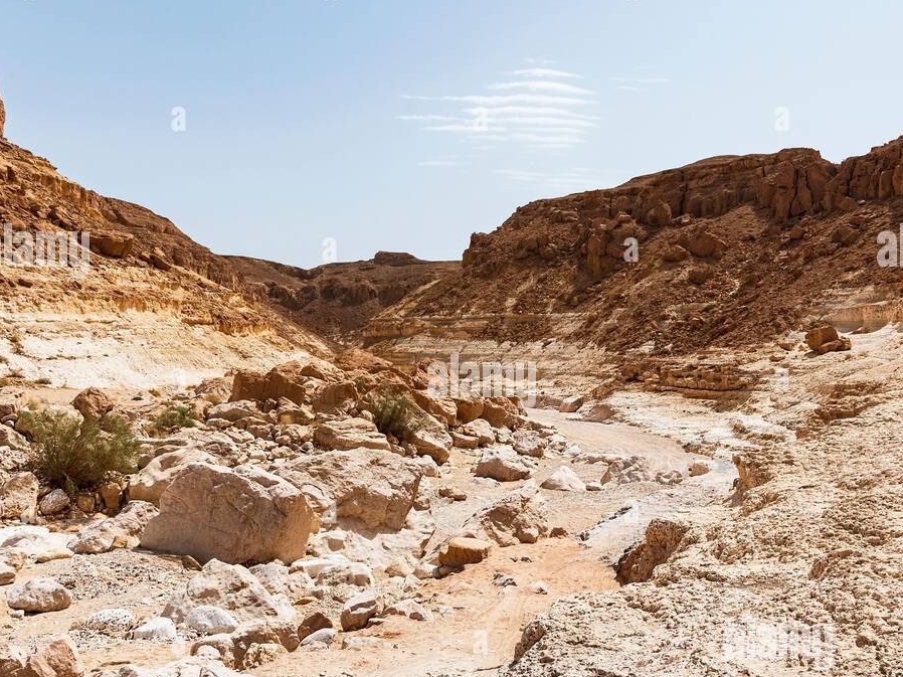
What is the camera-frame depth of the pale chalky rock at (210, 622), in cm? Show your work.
Opposite edges: (183, 624), (236, 621)
Physical size across the line of sight ≈ 38.5 cm
Size in pixels = √((236 - 183)² + (624 - 621)²) = 53 px
Focal length ≈ 750 px
Depth = focal length × physical size / size in pixels = 750 × 38.5 / 53 = 544.8 cm
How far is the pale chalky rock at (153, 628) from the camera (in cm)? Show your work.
Opposite edges: (130, 631), (176, 631)
Physical size across the line of sight ≈ 32.5 cm
Size in pixels = 176 - 130 = 46 px
Depth = focal length × physical size / size in pixels = 750 × 32.5 / 46 = 529.9 cm
